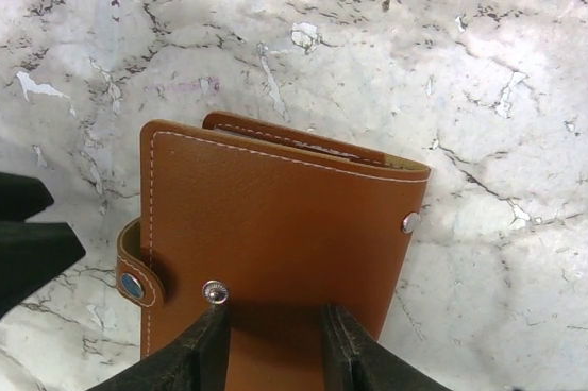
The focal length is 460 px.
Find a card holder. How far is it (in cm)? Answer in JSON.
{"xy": [279, 207], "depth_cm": 13.1}
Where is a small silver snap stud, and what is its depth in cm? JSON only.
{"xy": [213, 289], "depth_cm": 14.7}
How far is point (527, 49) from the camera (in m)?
0.119
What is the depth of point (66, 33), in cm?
14.9
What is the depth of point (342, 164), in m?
0.124
